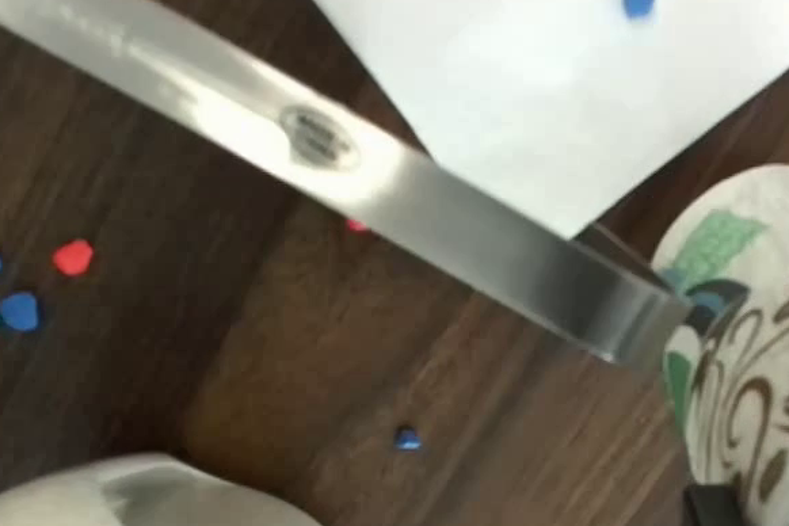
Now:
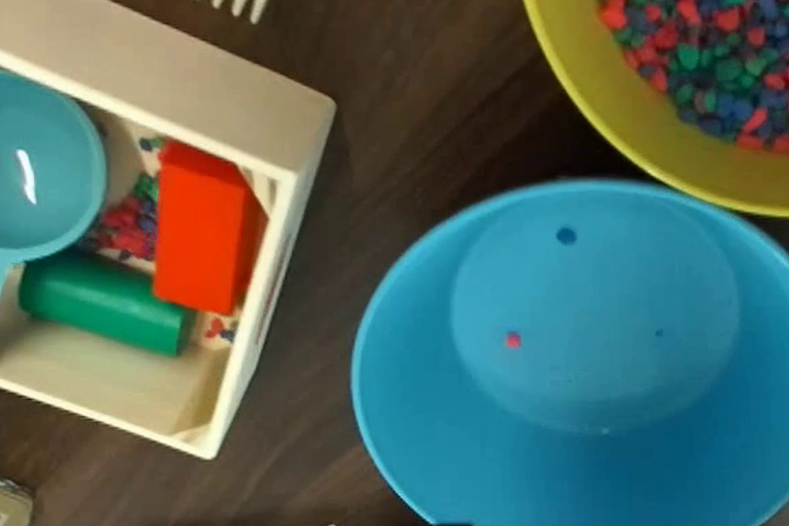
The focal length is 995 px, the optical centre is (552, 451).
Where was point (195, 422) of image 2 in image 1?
out of view
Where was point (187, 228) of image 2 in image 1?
out of view
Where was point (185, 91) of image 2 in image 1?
out of view
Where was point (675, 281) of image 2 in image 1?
out of view
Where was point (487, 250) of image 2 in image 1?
out of view
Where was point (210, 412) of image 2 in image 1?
out of view
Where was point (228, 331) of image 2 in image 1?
out of view
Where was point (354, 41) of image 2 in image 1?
out of view
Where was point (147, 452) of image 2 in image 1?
out of view
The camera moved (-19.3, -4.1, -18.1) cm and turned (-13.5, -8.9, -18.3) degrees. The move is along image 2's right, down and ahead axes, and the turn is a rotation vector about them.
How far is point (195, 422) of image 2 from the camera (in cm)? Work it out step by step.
In image 1: out of view, so can't triangulate
Estimated depth ≈ 38.2 cm
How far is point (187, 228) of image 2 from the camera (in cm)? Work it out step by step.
In image 1: out of view, so can't triangulate
Estimated depth ≈ 35.1 cm
